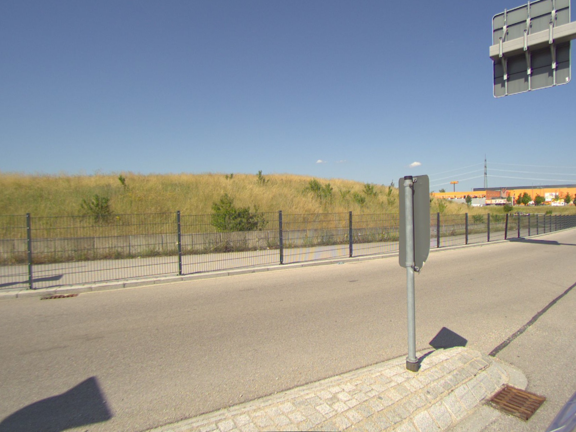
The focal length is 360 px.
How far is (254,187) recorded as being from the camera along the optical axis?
24477 mm

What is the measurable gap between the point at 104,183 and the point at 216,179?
26.1 feet

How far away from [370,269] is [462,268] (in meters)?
2.47

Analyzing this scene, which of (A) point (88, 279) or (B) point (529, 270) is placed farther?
(B) point (529, 270)

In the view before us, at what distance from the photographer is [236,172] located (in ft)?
103

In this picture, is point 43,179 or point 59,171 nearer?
point 43,179

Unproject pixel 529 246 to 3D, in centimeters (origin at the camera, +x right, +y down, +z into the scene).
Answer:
(1036, 127, 1488)

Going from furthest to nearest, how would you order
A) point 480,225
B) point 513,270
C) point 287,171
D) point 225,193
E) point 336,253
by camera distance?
point 287,171
point 480,225
point 225,193
point 336,253
point 513,270

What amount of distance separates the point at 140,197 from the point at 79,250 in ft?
23.8

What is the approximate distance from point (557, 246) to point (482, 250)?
16.4 ft

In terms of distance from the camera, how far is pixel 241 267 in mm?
8419

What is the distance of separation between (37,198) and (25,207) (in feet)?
6.90

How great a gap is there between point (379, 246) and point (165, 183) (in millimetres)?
14871

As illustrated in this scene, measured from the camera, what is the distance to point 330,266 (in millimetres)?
9140

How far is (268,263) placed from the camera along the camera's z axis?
950 cm

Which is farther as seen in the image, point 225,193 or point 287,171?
point 287,171

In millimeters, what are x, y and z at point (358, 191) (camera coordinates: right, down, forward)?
(6628, -2242, 33488)

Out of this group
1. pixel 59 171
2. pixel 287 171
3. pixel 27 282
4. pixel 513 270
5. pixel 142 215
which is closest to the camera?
pixel 27 282

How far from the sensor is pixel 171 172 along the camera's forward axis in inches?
1012

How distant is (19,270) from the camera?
934 centimetres

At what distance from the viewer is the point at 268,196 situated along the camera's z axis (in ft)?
76.8

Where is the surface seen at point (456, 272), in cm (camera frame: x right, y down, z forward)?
(404, 131, 841)

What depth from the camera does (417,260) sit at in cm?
1045
